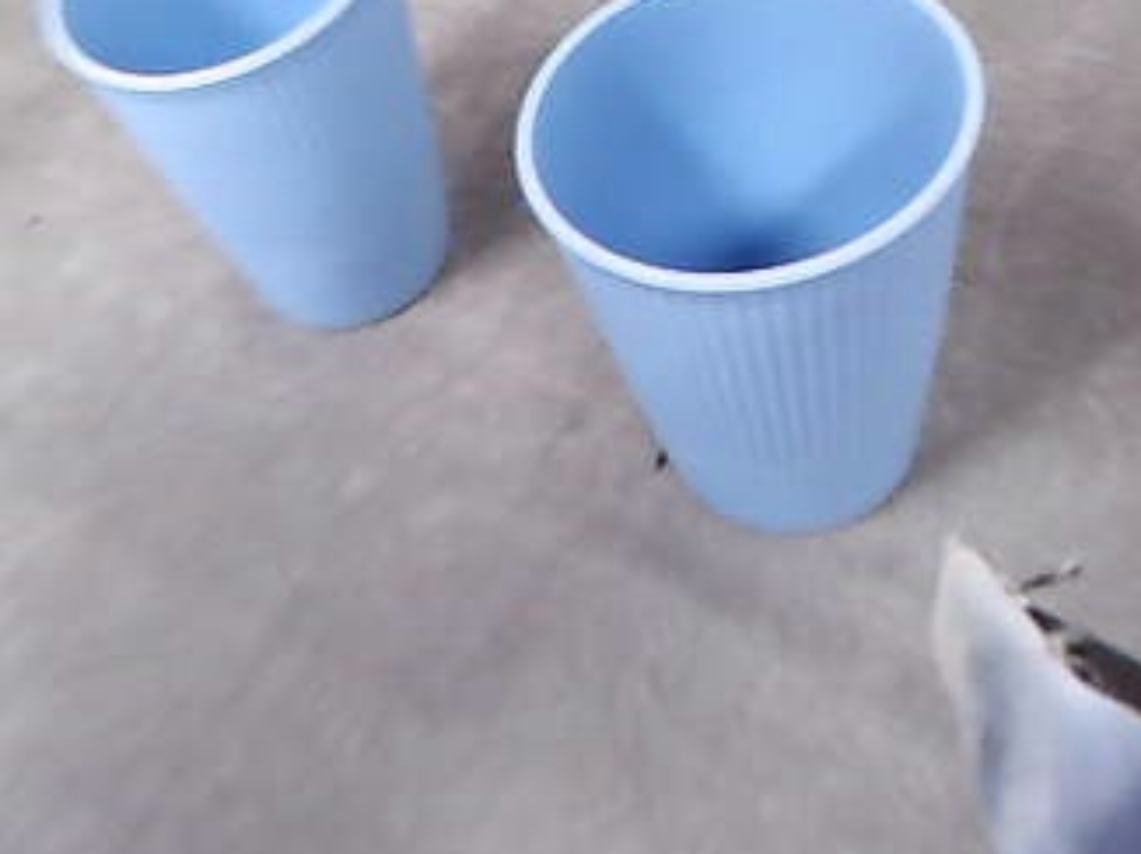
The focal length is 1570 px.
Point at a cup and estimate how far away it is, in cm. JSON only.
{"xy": [743, 145], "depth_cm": 33.5}
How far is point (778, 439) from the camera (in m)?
0.31
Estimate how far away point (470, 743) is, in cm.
33.8
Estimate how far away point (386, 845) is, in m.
0.33
